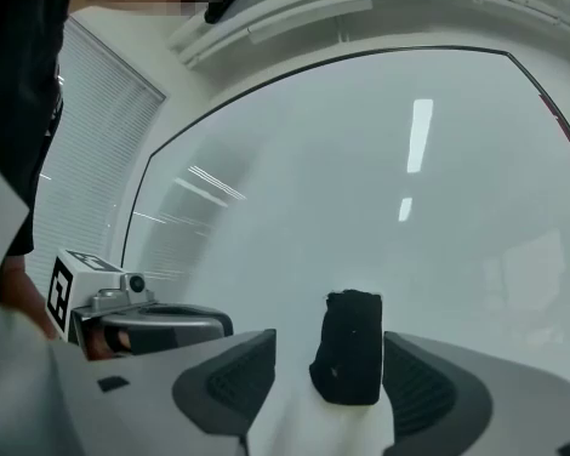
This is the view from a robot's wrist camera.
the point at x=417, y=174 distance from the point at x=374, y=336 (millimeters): 197
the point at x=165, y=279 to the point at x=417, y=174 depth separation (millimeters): 195
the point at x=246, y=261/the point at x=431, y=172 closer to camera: point at x=431, y=172
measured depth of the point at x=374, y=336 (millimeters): 151
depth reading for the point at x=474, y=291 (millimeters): 116
